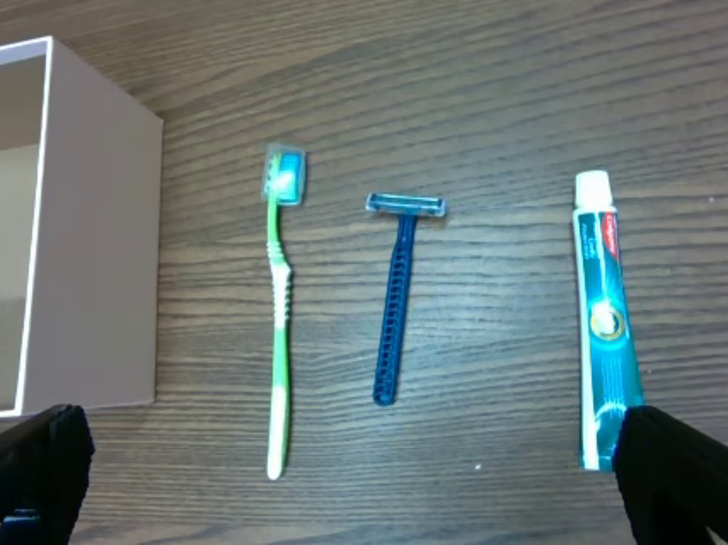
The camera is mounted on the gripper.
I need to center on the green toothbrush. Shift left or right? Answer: left
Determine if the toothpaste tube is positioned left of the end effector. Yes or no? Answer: no
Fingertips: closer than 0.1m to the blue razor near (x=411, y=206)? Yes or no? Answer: no
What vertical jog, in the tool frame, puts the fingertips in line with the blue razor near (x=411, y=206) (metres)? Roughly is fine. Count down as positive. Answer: 0.04
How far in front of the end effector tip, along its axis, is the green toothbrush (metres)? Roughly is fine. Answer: 0.24
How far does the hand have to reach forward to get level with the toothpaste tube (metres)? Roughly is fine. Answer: 0.14
